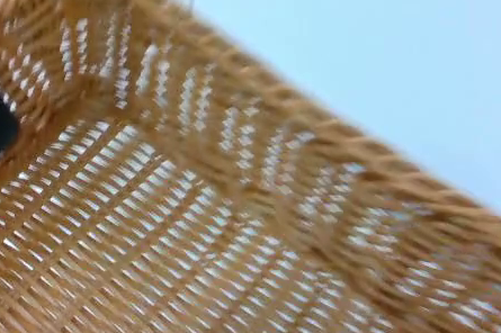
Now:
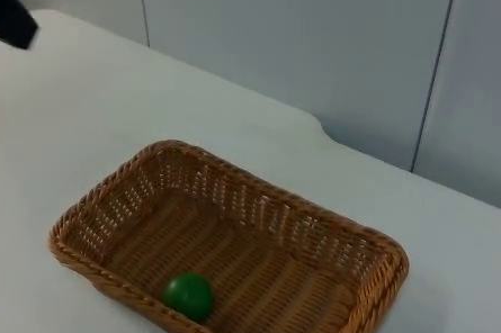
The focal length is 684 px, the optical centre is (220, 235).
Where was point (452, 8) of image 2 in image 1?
out of view
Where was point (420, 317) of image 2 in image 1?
out of view
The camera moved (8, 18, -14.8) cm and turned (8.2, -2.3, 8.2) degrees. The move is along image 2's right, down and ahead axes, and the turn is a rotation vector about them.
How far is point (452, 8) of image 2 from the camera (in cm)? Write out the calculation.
Match in image 1: out of view, so can't triangulate
Estimated depth ≈ 66.7 cm
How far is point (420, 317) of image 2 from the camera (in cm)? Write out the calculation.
Match in image 1: out of view, so can't triangulate
Estimated depth ≈ 63.2 cm
